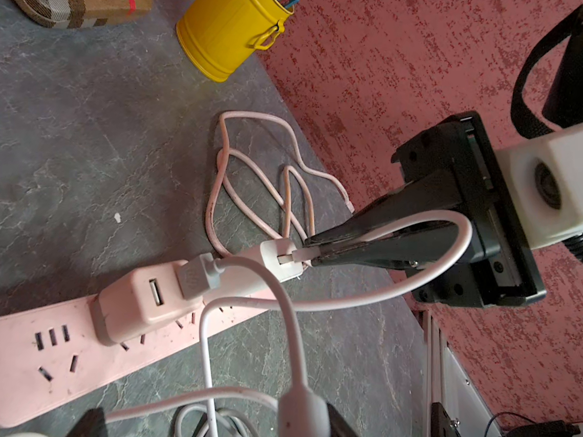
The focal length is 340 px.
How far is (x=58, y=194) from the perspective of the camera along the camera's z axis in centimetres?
20.1

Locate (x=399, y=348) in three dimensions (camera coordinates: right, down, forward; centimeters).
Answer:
(15.3, 18.4, 57.0)

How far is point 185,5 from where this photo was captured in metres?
0.47

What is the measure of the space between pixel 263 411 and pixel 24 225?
22.3cm

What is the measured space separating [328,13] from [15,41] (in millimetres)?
542

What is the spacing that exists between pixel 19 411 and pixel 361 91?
662 millimetres

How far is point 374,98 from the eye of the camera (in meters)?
0.67

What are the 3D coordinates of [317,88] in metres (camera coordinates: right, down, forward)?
(0.041, -0.230, 0.690)

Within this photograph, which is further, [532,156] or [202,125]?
[202,125]

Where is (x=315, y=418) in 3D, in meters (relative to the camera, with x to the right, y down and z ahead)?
(0.005, 0.044, 0.084)

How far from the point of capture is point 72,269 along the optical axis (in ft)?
0.62

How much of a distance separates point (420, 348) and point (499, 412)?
290 mm

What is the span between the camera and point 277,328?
340mm

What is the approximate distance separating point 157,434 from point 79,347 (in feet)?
0.27

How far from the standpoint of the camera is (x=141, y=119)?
11.78 inches

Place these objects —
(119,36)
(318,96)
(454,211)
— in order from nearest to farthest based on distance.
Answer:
(454,211) → (119,36) → (318,96)

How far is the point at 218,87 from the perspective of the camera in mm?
450

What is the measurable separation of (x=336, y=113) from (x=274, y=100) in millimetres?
151

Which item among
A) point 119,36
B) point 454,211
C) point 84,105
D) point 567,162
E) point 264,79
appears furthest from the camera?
point 264,79

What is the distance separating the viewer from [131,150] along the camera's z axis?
0.27 meters

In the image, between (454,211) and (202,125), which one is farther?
(202,125)

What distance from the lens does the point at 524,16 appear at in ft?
1.92

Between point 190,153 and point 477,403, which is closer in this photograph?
point 190,153
